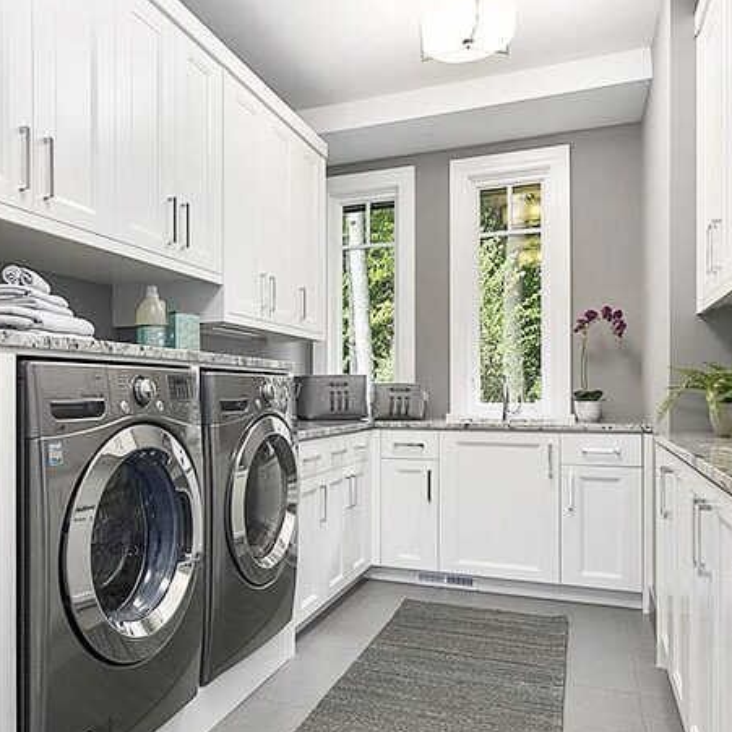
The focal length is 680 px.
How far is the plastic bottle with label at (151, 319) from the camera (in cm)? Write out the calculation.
Endpoints: (151, 285), (151, 346)
True size ≈ 23.3 cm
Apparent size = 346 − 285 = 61 px
Distance from the camera = focal length × true size ÷ apparent size = 680 × 23.3 ÷ 61 = 259.7 cm
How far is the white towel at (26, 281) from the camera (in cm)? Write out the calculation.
Endpoints: (0, 273), (51, 285)
True size ≈ 12.7 cm
Apparent size = √((51 − 0)² + (285 − 273)²) = 52 px
Distance from the camera = focal length × true size ÷ apparent size = 680 × 12.7 ÷ 52 = 166.1 cm
